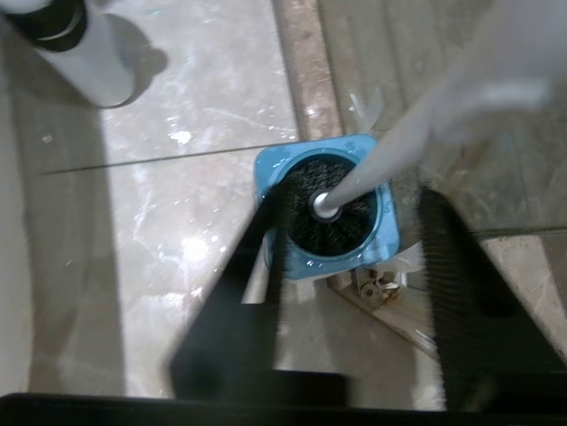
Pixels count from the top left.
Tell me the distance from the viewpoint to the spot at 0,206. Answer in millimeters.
It's roughly 398 millimeters from the lens.
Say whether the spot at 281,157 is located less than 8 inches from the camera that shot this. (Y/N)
N.
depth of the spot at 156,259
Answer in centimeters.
It's 44.2 centimeters away.
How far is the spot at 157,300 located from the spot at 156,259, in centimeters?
4.5 centimeters or so.
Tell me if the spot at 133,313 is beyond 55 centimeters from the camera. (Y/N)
N.
